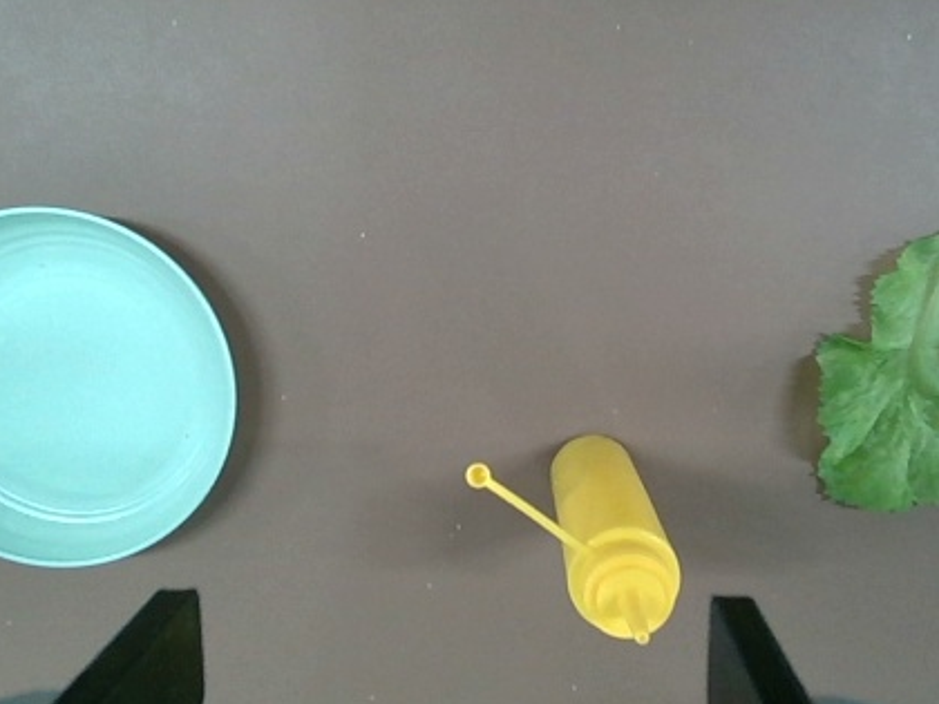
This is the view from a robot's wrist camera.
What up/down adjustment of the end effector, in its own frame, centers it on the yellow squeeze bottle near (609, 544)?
6 cm down

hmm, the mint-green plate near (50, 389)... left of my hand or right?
left

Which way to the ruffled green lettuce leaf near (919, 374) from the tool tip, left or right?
right

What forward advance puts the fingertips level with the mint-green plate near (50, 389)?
32 cm

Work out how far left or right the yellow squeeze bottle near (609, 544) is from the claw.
5 cm right

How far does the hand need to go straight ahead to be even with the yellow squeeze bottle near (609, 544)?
19 cm

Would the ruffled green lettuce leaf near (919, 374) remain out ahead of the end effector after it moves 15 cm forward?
yep

